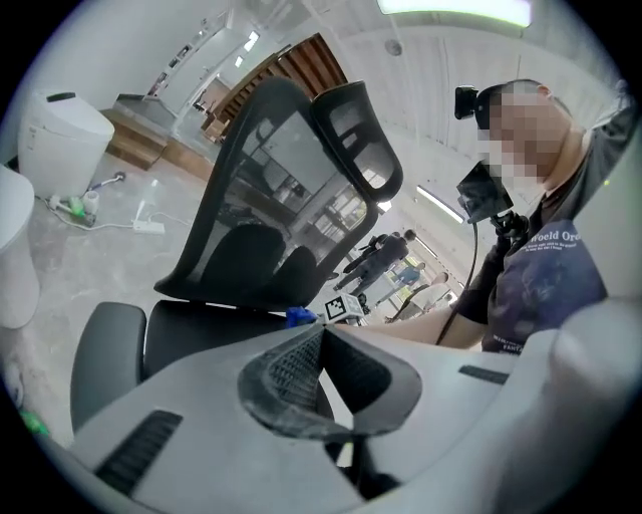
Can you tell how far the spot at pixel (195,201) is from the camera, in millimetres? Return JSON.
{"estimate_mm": 1273}
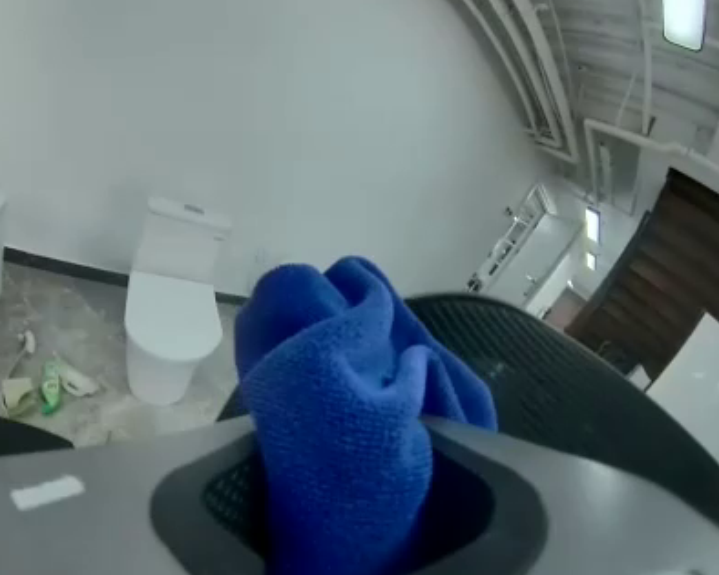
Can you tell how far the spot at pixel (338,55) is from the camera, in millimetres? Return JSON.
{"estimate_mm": 1224}
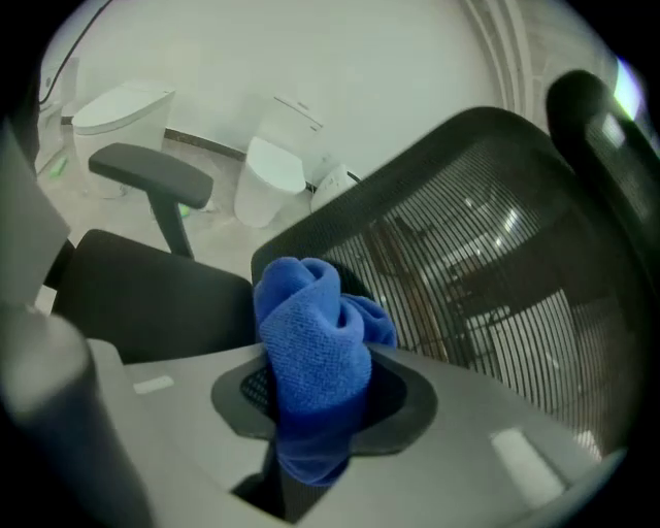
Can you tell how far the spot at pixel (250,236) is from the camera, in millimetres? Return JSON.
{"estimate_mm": 982}
